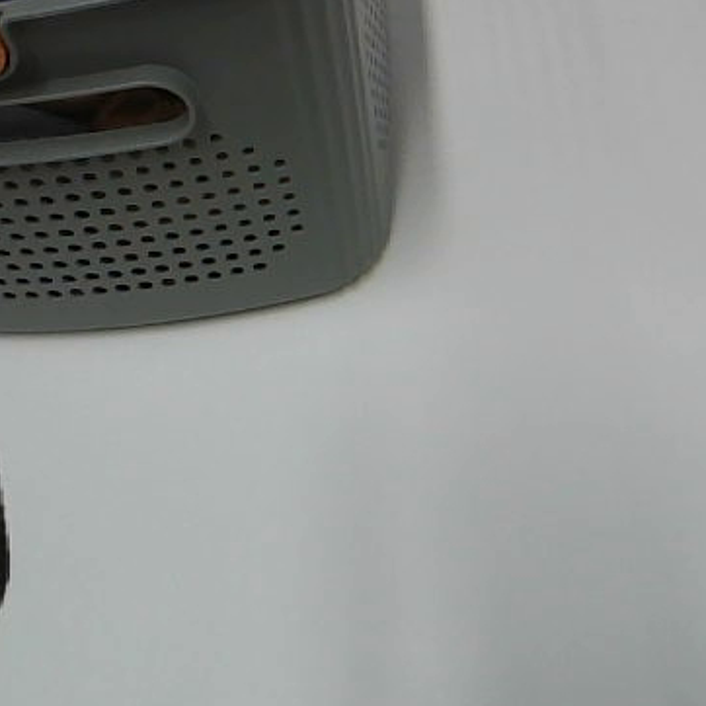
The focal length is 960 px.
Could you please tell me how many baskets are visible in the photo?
There is one basket visible.
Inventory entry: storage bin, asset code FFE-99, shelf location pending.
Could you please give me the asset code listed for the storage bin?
FFE-99
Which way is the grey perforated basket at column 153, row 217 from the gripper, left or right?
Left.
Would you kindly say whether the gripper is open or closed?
Can't tell from this view
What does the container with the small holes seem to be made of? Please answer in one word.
Plastic
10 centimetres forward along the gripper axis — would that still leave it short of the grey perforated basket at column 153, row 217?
Yes.
